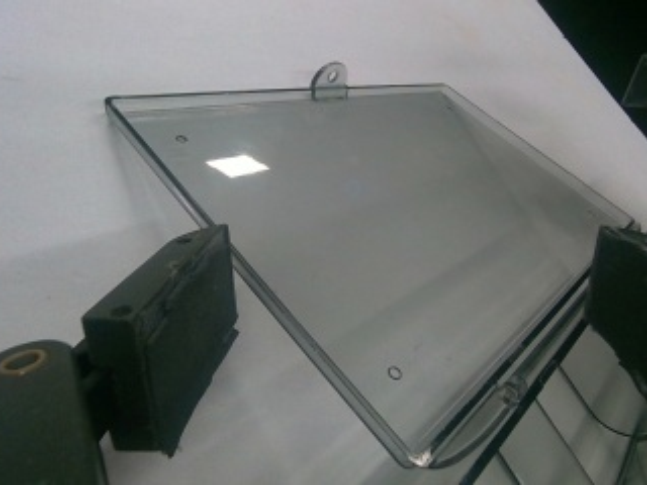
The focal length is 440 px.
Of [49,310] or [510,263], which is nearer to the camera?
[49,310]

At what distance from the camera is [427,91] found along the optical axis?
24.1cm

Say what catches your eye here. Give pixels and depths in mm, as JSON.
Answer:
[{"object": "lid", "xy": [373, 233], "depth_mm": 164}]

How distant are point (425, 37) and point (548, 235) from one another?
0.148 meters

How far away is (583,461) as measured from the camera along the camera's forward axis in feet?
0.510

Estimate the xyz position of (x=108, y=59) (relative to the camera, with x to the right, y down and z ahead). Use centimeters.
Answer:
(-6.7, -5.7, 14.4)

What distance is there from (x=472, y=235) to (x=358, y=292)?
7.5 centimetres

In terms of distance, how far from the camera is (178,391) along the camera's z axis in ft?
0.229

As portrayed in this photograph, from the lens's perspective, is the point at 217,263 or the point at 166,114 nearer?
the point at 217,263

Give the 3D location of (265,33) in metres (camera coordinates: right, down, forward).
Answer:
(-0.024, -0.090, 0.192)

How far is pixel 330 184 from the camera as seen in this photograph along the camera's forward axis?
0.165 m

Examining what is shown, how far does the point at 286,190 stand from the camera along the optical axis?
0.502 ft

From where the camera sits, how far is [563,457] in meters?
0.151

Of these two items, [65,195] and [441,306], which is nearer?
[65,195]

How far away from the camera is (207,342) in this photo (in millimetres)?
80

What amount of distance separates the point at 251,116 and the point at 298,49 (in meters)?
0.056

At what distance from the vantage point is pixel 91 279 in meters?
0.109
